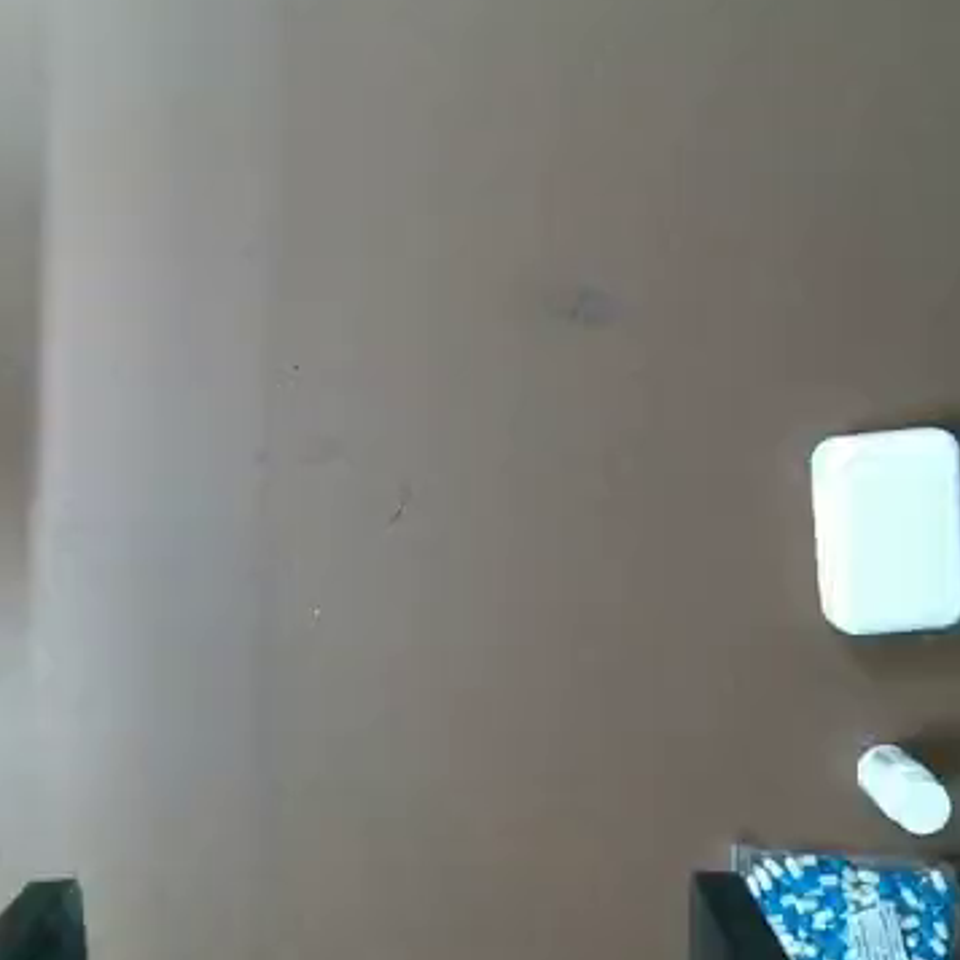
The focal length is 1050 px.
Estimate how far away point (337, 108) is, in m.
0.573
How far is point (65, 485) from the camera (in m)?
0.601
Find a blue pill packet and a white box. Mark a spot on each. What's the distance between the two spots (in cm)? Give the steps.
Blue pill packet: at (853, 921), depth ~ 60.0 cm
White box: at (891, 533), depth ~ 54.9 cm
Difference in the image plane ~ 22.5 cm
Depth difference = 60.0 - 54.9 = 5.1 cm
Straight-line distance = sqrt(difference in the image plane**2 + depth difference**2) = sqrt(22.5**2 + 5.1**2) = 23.1 cm
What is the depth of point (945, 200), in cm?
56.7
